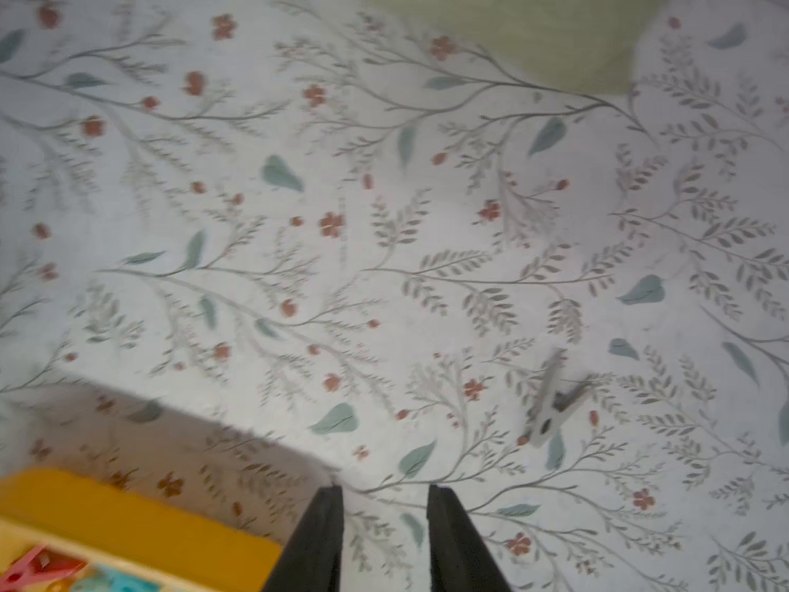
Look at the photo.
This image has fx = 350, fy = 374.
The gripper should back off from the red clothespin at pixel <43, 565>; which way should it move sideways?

right

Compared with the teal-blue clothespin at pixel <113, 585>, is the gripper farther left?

no

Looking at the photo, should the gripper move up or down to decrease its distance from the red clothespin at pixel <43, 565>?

down

